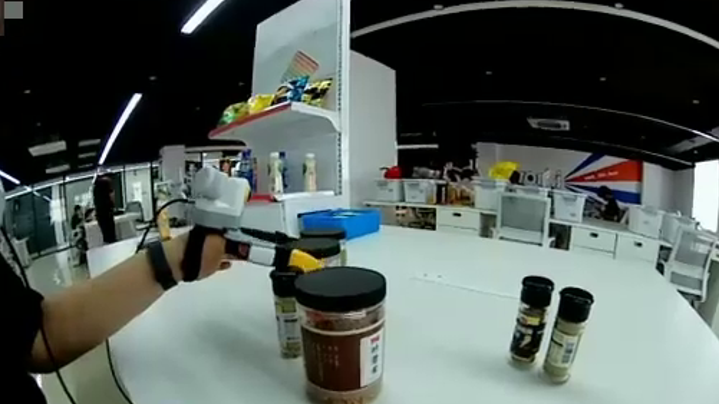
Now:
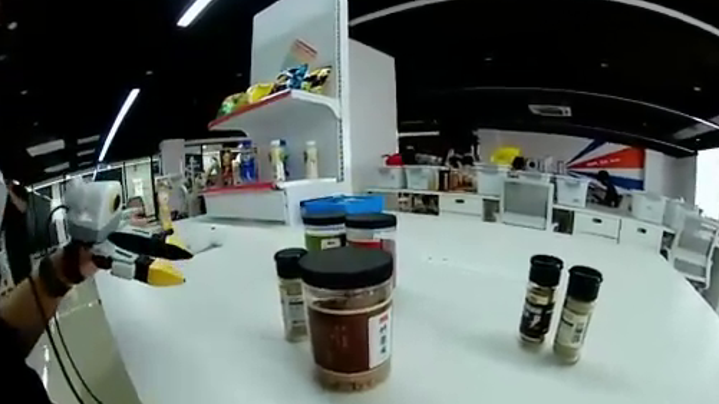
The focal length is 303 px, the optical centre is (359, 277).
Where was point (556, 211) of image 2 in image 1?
[552, 225]
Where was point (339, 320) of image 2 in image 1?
[331, 340]
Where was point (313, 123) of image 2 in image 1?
[312, 136]
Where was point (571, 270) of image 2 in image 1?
[562, 291]
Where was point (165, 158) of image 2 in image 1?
[165, 164]
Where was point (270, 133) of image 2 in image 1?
[270, 145]
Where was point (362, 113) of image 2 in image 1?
[361, 126]
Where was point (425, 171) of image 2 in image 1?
[423, 184]
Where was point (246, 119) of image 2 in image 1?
[246, 130]
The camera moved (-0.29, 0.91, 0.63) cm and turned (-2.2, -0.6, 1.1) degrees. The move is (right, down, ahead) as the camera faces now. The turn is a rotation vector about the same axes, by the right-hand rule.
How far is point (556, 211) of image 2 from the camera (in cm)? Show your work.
Same point in image 1: (552, 225)
Lens distortion: too large to triangulate
Estimated depth ~ 200.4 cm
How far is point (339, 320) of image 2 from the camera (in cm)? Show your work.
Same point in image 1: (331, 340)
Lens distortion: small
With the camera's turn undone = (331, 340) rotated by (2.2, 0.6, -1.1) degrees = (335, 328)
Disparity in y = 328 - 320 = 8 px, too small to triangulate
Estimated depth ~ 24.8 cm
